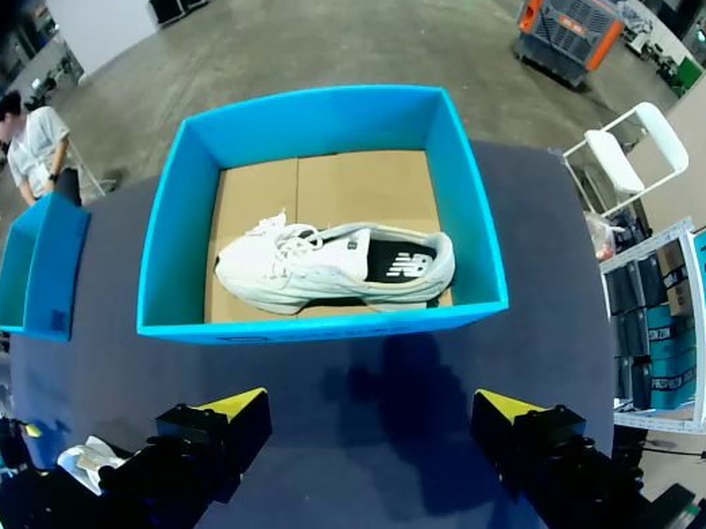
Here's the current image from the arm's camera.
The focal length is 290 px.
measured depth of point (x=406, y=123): 38.6 centimetres
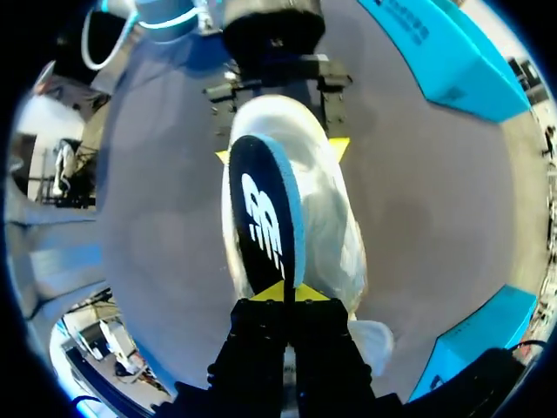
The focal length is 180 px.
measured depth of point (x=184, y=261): 20.8 centimetres
